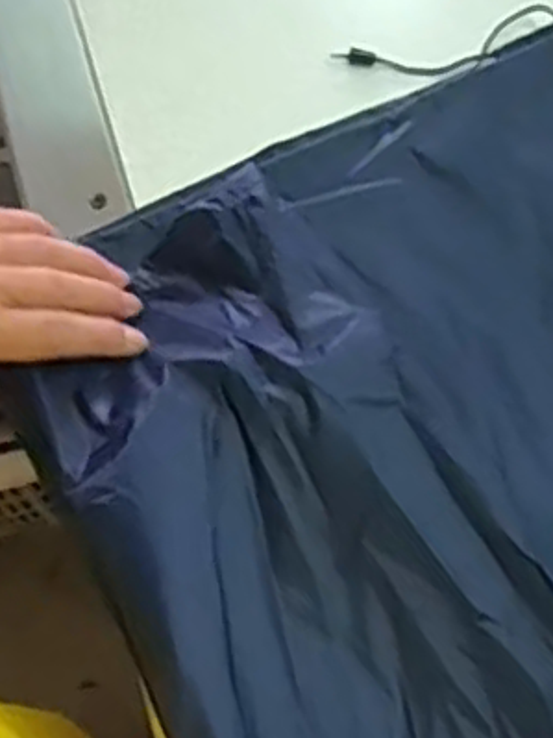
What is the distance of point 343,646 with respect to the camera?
416 millimetres

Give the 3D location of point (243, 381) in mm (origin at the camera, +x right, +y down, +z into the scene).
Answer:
(-14, 6, 436)

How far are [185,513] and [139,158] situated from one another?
0.205 metres

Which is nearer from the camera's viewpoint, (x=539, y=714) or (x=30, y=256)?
(x=539, y=714)

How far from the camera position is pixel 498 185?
52.6cm

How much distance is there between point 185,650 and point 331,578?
68mm

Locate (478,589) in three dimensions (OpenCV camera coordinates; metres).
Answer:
(0.084, 0.092, 0.424)

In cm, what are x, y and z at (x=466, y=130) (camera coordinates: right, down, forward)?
(9.9, -12.3, 53.4)

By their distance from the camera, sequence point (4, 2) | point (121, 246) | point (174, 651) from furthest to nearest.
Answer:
point (4, 2) > point (121, 246) > point (174, 651)

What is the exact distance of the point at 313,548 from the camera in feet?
1.390

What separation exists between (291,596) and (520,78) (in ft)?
0.992

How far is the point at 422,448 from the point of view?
1.439 ft

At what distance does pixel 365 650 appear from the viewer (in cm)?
41.7

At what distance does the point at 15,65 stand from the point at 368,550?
31.2 centimetres

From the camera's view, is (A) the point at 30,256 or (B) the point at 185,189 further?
(B) the point at 185,189

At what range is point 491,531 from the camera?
437 mm

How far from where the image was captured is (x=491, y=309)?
0.502 metres

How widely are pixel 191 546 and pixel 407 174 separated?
0.749 ft

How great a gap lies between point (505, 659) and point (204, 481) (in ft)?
0.469

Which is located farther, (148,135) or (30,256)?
(148,135)

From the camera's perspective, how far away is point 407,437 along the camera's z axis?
17.21 inches

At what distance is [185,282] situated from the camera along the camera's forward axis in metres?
0.492

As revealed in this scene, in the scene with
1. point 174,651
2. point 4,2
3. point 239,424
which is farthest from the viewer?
point 4,2
